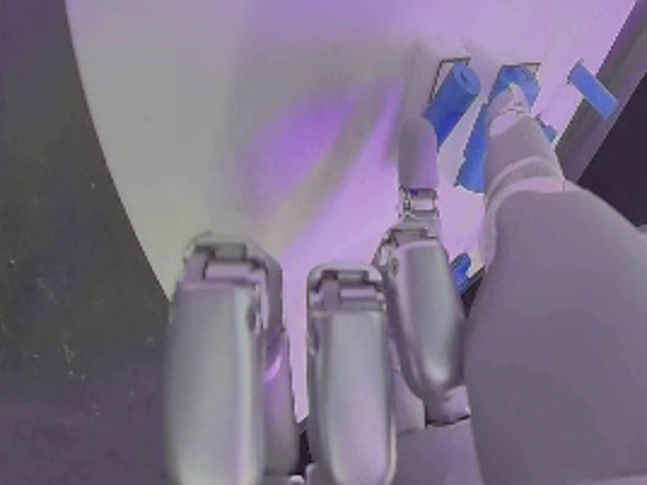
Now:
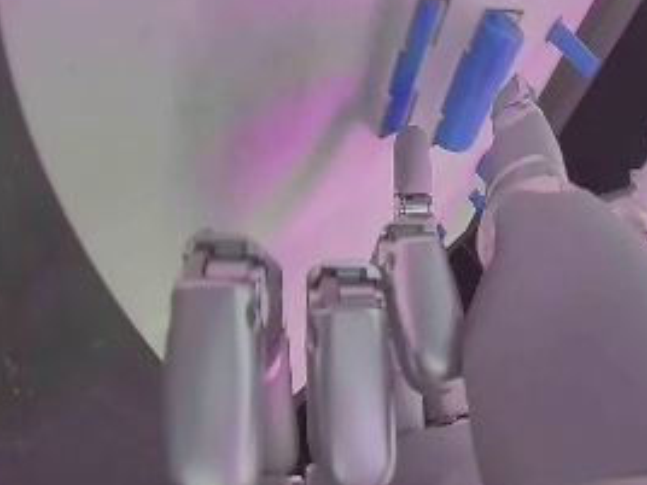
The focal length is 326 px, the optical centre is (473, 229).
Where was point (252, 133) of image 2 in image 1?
[292, 172]
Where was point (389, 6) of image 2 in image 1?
[414, 67]
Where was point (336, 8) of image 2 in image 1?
[366, 67]
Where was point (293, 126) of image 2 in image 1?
[328, 167]
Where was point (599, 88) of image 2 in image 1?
[627, 125]
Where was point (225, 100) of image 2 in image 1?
[270, 144]
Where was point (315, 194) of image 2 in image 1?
[346, 226]
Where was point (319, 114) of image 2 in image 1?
[351, 157]
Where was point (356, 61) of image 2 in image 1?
[384, 111]
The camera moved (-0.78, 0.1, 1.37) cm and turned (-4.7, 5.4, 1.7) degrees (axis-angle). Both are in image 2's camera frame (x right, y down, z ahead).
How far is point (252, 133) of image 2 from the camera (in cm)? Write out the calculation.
Same point in image 1: (292, 172)
Lens distortion: too large to triangulate
Estimated depth ~ 9.3 cm
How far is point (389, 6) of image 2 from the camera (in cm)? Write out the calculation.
Same point in image 1: (414, 67)
Lens distortion: too large to triangulate
Estimated depth ~ 10.7 cm
